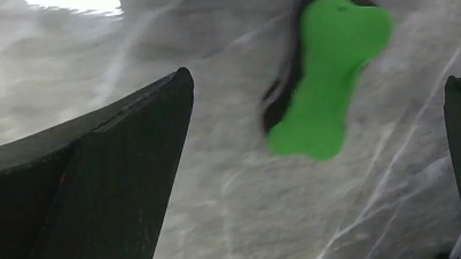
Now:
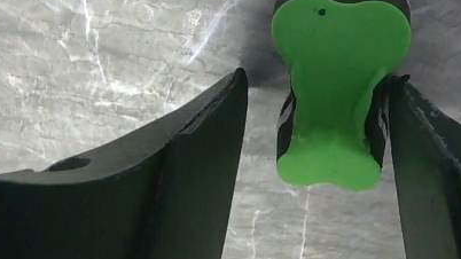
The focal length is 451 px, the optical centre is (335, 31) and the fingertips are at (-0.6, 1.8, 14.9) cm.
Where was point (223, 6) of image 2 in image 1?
[121, 47]
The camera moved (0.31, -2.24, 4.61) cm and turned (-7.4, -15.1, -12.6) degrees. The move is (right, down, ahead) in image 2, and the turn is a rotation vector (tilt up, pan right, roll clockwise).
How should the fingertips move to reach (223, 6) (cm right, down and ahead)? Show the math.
In image 1: (121, 47)
Lens distortion: small
Without the rotation = (121, 47) rotated by (7.4, 15.1, 12.6) degrees = (259, -41)
Shift in y = -41 − 6 = -47 px
Pixels from centre = -41 − 31 = -72 px
Depth = (focal length × move down − pixels from centre × move ahead) / shift = (451 × (-2.24) − (-72) × 4.61) / (-47) = (-1010.24 − (-331.92)) / (-47) = -678.32 / (-47) = 14.4 cm
Right of the camera = (x − centre x) × depth / focal length = (223 − 335) × 14.4 / 451 = -3.6 cm
Down from the camera = (y − centre y) × depth / focal length = (6 − 31) × 14.4 / 451 = -0.8 cm
Offset = (right, down, depth) − fingertips = (-3.6, -0.8, 14.4) − (-0.6, 1.8, 14.9) = (-3.0, -2.6, -0.5) cm
Between the fingers? no
